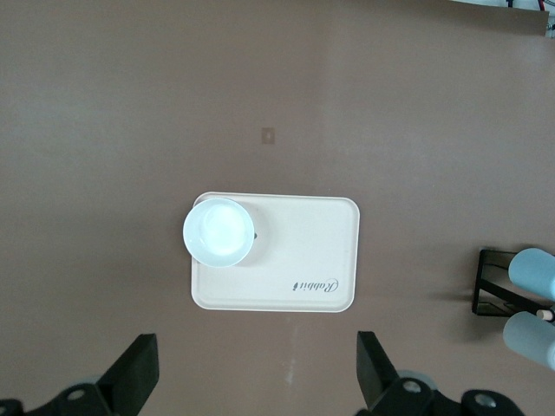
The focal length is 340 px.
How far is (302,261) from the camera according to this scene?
0.632 m

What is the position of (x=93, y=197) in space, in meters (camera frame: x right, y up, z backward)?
(-0.336, 0.026, -0.601)

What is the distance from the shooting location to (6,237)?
1.965ft

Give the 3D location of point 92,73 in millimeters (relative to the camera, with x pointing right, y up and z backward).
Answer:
(-327, 241, -579)

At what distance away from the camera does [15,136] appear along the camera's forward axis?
58.3 centimetres

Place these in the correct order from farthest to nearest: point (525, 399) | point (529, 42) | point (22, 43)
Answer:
point (525, 399)
point (529, 42)
point (22, 43)

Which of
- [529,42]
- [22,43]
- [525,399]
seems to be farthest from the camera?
[525,399]

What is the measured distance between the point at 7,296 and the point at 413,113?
0.816m

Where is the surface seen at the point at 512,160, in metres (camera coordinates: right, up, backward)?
(0.443, 0.097, -0.636)

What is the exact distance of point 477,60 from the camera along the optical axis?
613 millimetres

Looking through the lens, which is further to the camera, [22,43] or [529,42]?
[529,42]

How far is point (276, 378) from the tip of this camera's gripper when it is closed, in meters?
0.555

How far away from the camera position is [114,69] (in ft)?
1.905

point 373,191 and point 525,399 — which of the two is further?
point 525,399

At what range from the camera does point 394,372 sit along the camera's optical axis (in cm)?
11.5

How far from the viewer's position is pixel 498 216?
64.6 centimetres

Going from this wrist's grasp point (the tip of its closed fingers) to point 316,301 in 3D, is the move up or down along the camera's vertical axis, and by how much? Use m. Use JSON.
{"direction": "down", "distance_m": 0.108}

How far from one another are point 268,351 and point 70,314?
376 millimetres

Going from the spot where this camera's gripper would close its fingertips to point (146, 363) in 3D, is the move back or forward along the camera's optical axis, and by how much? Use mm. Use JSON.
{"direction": "back", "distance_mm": 26}

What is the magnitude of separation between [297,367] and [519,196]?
0.546 metres

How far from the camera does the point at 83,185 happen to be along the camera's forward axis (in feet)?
1.960

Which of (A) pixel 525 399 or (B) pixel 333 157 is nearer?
(B) pixel 333 157

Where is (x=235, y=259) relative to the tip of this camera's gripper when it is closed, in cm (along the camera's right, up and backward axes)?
(-6.7, -2.0, -41.7)

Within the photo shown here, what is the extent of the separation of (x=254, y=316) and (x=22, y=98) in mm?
564

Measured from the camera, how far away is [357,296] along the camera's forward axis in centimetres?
64.6

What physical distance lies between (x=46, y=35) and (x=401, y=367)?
89.1 centimetres

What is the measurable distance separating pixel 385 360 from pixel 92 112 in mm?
635
